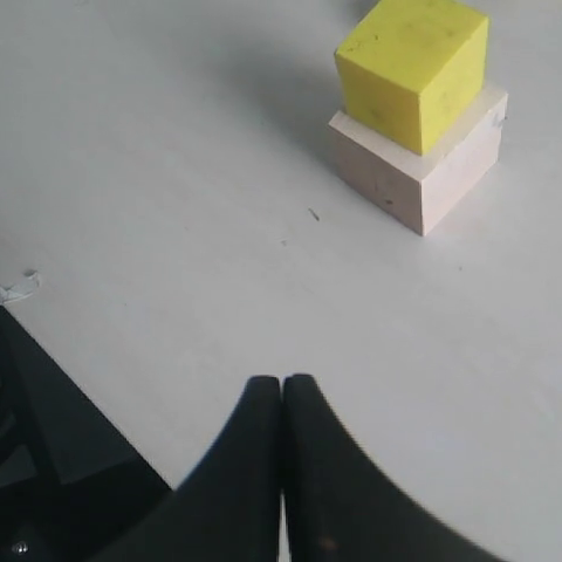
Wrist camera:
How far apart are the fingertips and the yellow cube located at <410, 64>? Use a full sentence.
From the end effector fingertips to the yellow cube located at <410, 64> it is 244 millimeters.

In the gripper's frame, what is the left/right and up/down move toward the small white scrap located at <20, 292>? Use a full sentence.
Aligning the claw with the small white scrap located at <20, 292> in the tool frame takes 212 millimeters to the left and 124 millimeters down.

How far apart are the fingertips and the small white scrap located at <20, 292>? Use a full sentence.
From the end effector fingertips to the small white scrap located at <20, 292> it is 428 millimeters.

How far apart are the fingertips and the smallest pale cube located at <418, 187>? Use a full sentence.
From the end effector fingertips to the smallest pale cube located at <418, 187> it is 262 millimeters.

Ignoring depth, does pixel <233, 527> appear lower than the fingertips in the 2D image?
Yes.

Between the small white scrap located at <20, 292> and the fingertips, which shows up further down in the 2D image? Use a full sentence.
In the 2D image, the fingertips appear further down.

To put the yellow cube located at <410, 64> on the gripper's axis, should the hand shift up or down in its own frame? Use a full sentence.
For pointing at the yellow cube located at <410, 64>, the required vertical shift in the gripper frame is up.

